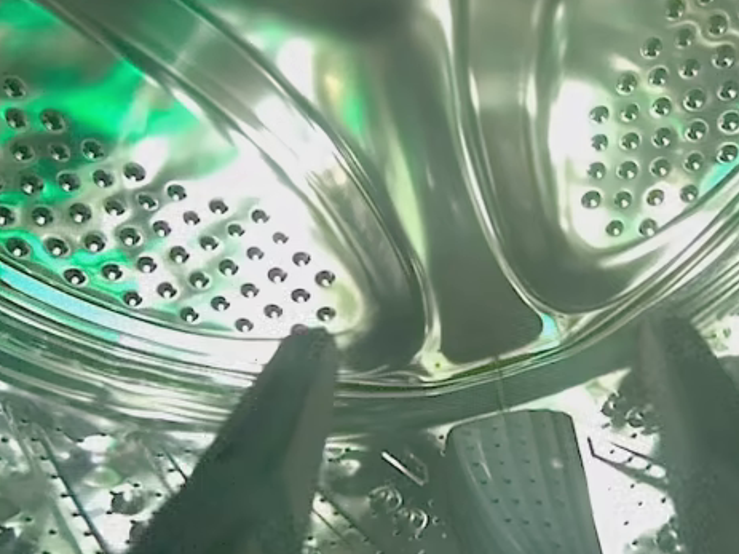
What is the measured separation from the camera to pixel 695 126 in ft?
0.960

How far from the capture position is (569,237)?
315 mm

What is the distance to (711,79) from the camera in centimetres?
27.8

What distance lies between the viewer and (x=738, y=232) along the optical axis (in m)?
0.311

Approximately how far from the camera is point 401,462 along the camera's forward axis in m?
0.313

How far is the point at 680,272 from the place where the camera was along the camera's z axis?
1.057 feet

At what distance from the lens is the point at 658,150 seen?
0.981ft
